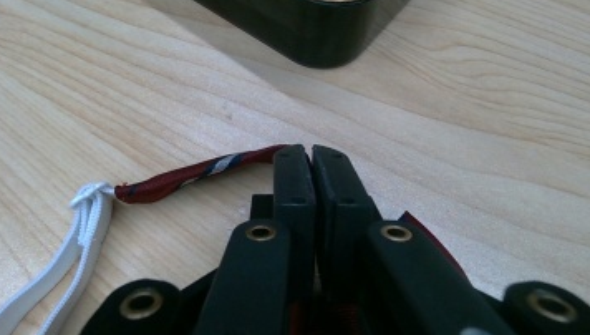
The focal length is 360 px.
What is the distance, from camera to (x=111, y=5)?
14.4 centimetres

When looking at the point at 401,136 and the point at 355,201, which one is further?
the point at 401,136

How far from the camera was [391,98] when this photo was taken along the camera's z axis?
0.432ft

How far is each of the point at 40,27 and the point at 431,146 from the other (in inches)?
6.16

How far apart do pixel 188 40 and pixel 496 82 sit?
4.67 inches

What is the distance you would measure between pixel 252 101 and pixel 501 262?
9.4cm

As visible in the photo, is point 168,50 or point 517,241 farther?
point 168,50

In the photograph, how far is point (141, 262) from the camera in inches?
4.04

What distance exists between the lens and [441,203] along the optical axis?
0.116 meters

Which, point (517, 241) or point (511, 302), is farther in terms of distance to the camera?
point (517, 241)

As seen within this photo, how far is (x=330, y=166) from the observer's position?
0.294ft

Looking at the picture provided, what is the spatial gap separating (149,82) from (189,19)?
34 millimetres

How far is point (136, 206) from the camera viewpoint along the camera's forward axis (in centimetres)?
11.0

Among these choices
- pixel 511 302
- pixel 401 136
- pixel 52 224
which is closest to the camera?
pixel 511 302

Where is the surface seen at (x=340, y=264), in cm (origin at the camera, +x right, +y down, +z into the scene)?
(1.0, 2.1, 7.9)

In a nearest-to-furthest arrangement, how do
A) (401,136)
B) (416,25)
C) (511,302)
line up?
(511,302), (401,136), (416,25)

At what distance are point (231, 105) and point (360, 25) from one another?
51 millimetres

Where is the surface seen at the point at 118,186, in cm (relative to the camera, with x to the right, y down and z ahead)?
(-5.1, 0.6, 10.2)

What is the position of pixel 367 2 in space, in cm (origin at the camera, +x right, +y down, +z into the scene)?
(2.2, -5.0, 10.9)

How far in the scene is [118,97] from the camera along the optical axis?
12.6cm

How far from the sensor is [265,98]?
12.9 cm

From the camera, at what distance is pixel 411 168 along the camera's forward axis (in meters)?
0.121

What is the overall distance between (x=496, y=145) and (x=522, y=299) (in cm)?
8.2
